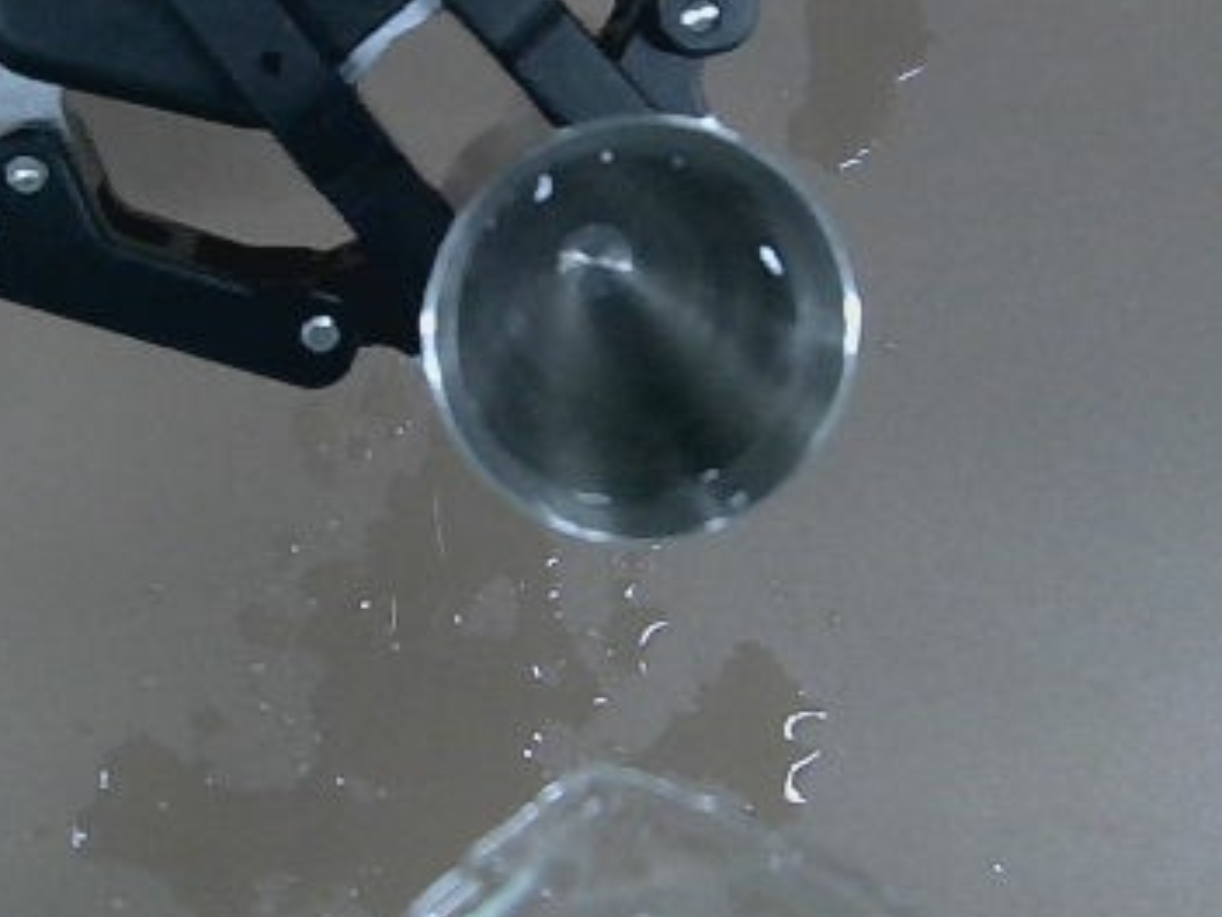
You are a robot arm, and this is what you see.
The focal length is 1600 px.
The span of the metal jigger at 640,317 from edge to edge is 46 millimeters.
